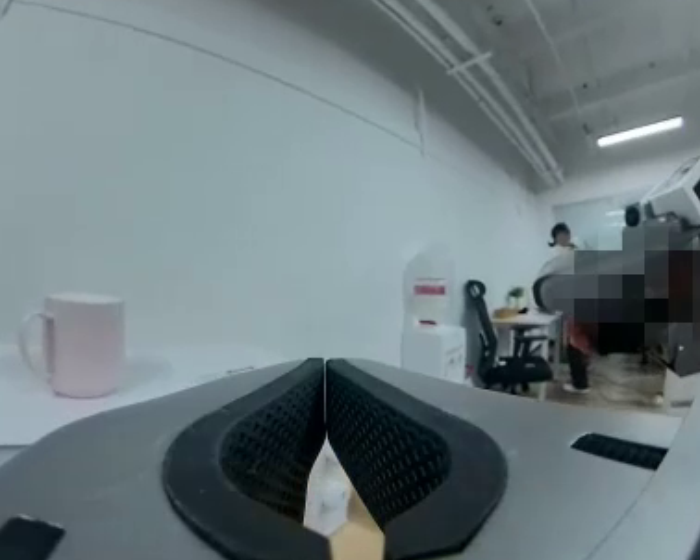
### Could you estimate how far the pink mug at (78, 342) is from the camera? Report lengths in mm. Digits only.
191

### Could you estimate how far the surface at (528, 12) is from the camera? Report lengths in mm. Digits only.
1782

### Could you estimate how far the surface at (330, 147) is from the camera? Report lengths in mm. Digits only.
1409

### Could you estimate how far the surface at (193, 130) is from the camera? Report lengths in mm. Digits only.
919

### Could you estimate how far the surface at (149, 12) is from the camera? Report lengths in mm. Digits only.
687

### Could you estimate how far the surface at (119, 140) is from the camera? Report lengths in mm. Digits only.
733

